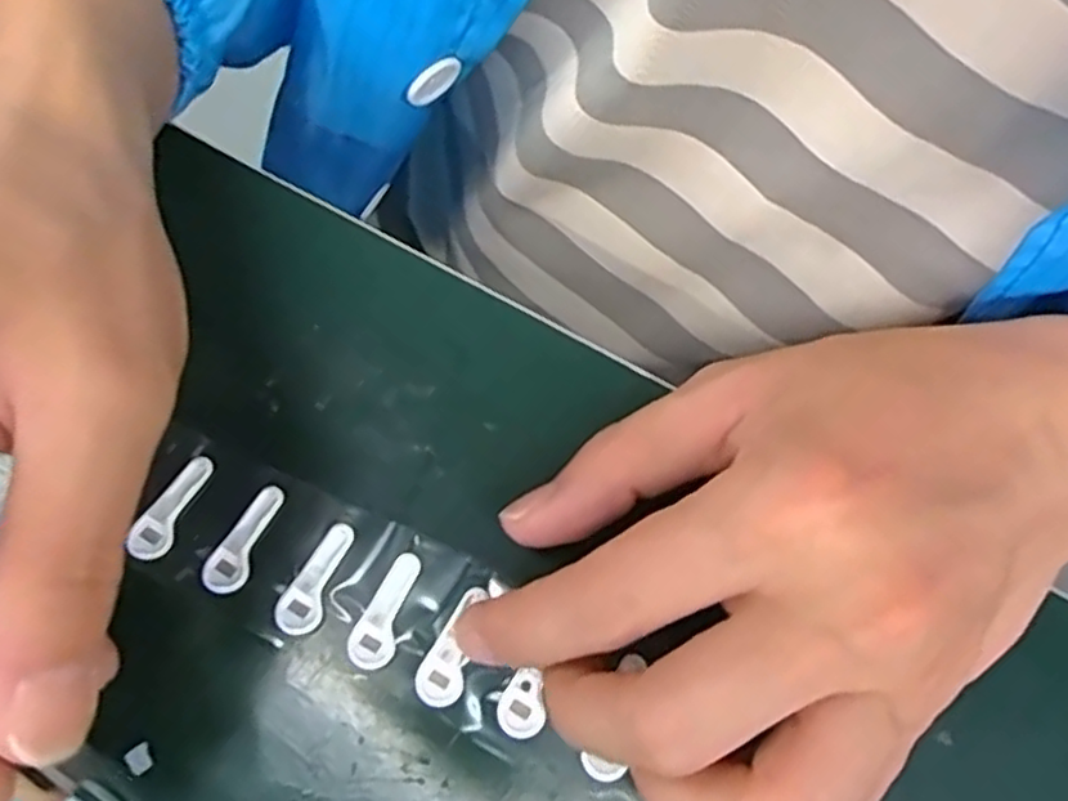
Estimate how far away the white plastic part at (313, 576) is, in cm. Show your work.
Opposite edges: (335, 523), (291, 636)
Real size ~ 3.0 cm
Size in pixels = sqrt((335 - 291)**2 + (636 - 523)**2) = 121 px
Focal length ~ 840 px
Depth = focal length * real size / size in pixels = 840 * 3.0 / 121 = 20.8 cm
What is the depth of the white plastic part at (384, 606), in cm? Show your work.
Opposite edges: (401, 553), (364, 670)
Real size ~ 3.0 cm
Size in pixels = sqrt((401 - 364)**2 + (670 - 553)**2) = 123 px
Depth = focal length * real size / size in pixels = 840 * 3.0 / 123 = 20.5 cm
